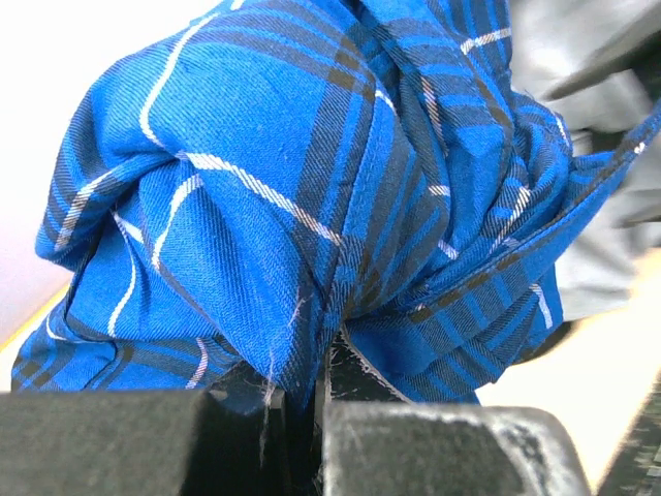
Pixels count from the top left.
How far does the camera sit from the surface at x=498, y=172? Use a full sentence.
The camera's distance to the surface at x=498, y=172 comes out to 131 mm.
Measure how far the surface at x=336, y=74 and the surface at x=346, y=372 are from each other. Use a full sentence.
The distance of the surface at x=336, y=74 from the surface at x=346, y=372 is about 73 mm.
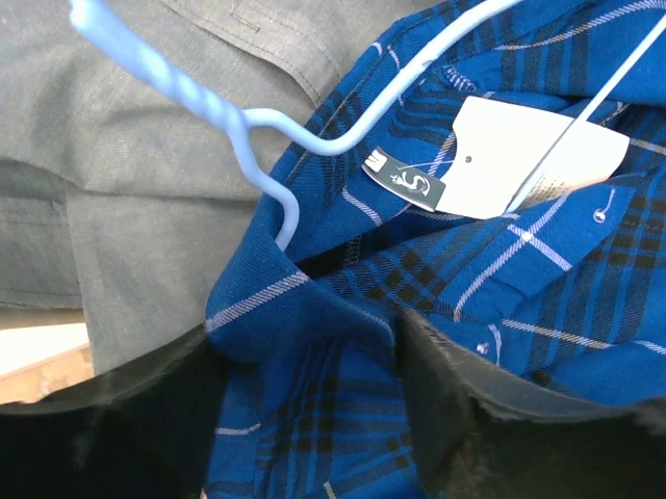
How far does the camera sit from the surface at x=546, y=36? Use a full sentence.
The camera's distance to the surface at x=546, y=36 comes out to 198 mm.
Measure how far the surface at x=436, y=149 and the surface at x=152, y=28 are from each other. Use a full sentence.
The distance of the surface at x=436, y=149 from the surface at x=152, y=28 is about 160 mm.
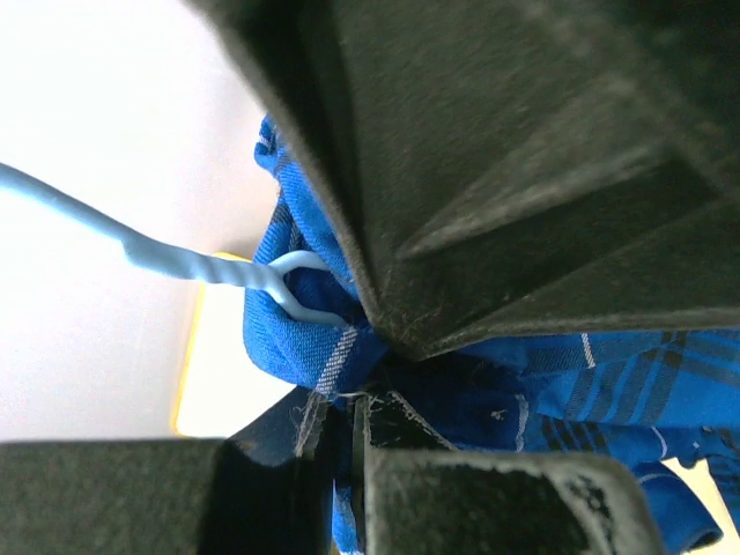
How far does the camera sit from the surface at x=387, y=198? Use a full sentence.
The camera's distance to the surface at x=387, y=198 comes out to 65 mm.
Measure how far the surface at x=387, y=198 and the surface at x=27, y=111 are from each other. Use a full sentence.
The distance of the surface at x=387, y=198 from the surface at x=27, y=111 is about 494 mm.
